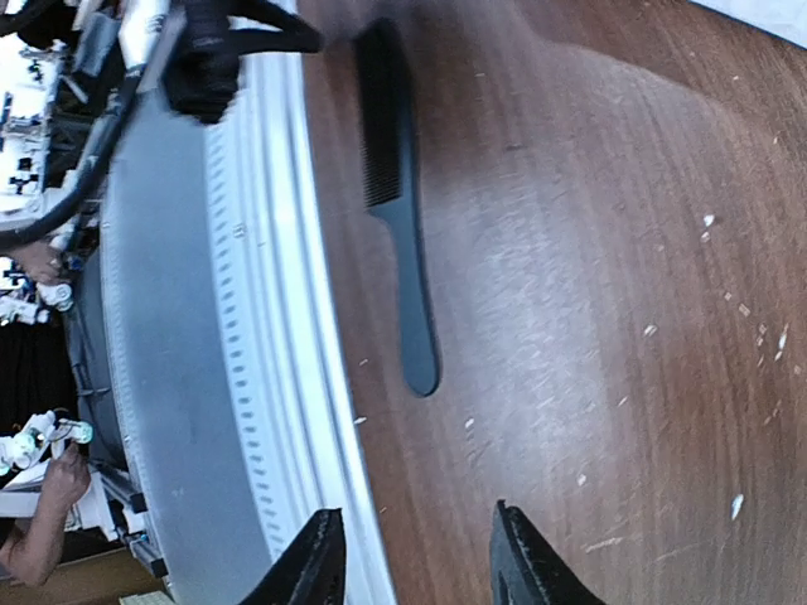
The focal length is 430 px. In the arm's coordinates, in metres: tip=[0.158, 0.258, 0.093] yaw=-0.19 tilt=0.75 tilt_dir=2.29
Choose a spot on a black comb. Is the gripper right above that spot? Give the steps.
Black comb: at (385, 78)
Where the gripper would land: (544, 435)
Error right in the picture ≈ -0.076 m
Error up in the picture ≈ 0.174 m
Picture right, in the arm's axes = (cos(yaw), sin(yaw)) = (cos(-0.19), sin(-0.19)) = (0.982, -0.189)
Picture up, in the arm's axes = (-sin(yaw), cos(yaw)) = (0.189, 0.982)
Move = error right × picture right + error up × picture up = -0.076 × (0.982, -0.189) + 0.174 × (0.189, 0.982) = (-0.042, 0.185) m
Goal = tip + move = (0.158, 0.258) + (-0.042, 0.185) = (0.116, 0.443) m
Length of the move = √((-0.042)² + 0.185²) = 0.190 m
Lined up (within 0.02 m)? 0.190 ≥ 0.02, so no
